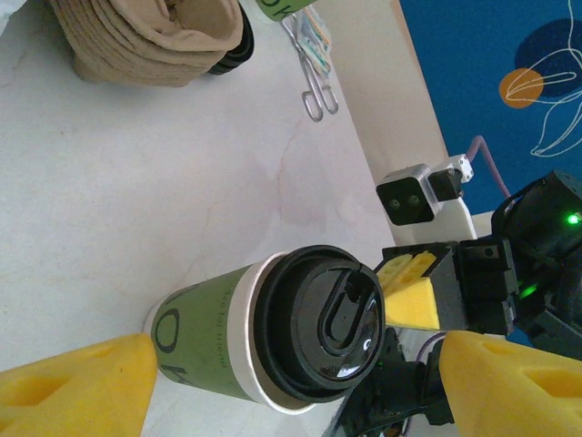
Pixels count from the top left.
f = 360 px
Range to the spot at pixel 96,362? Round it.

3 in

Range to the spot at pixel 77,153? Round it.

9 in

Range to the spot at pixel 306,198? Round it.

18 in

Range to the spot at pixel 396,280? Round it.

10 in

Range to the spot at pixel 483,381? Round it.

3 in

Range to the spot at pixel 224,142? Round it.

14 in

